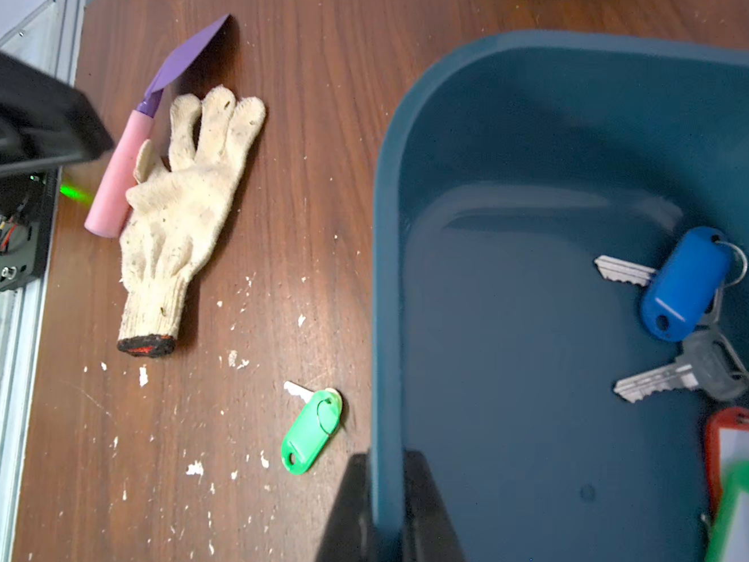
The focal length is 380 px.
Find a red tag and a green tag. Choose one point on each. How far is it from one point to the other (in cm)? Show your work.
Red tag: at (736, 442), depth ≈ 13.8 cm
Green tag: at (316, 423), depth ≈ 20.8 cm
Gap across the image ≈ 16.2 cm
Depth gap = 20.8 - 13.8 = 7.0 cm
Straight-line distance = sqrt(gap across the image^2 + depth gap^2) = sqrt(16.2^2 + 7.0^2) = 17.6 cm
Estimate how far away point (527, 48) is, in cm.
10.7
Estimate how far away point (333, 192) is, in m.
0.248
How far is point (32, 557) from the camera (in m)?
0.282
